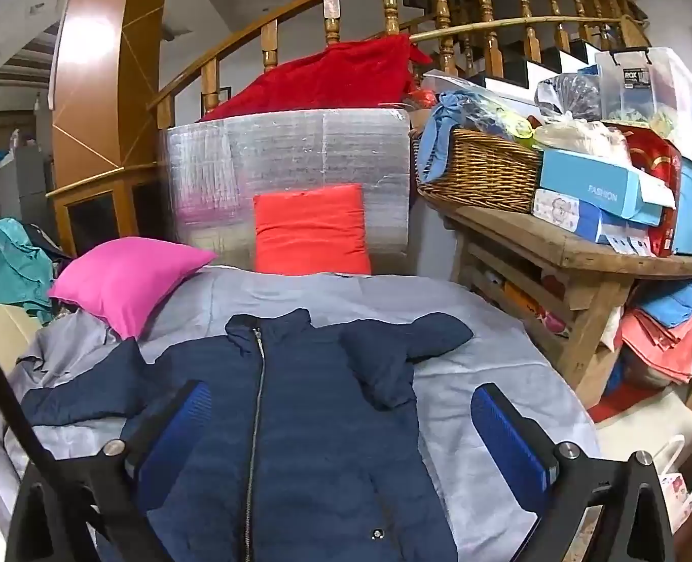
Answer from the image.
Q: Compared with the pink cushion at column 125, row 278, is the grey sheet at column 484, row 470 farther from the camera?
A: No.
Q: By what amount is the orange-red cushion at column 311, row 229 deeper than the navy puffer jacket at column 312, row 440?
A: About 0.678 metres.
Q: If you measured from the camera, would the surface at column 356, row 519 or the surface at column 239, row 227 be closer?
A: The surface at column 356, row 519.
